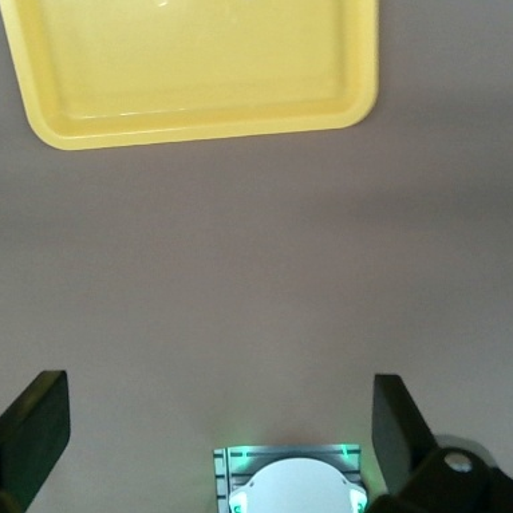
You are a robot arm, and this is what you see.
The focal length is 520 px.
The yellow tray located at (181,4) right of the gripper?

No

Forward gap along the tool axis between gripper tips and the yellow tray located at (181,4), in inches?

~13.6 inches

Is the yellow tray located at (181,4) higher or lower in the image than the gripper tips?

Higher

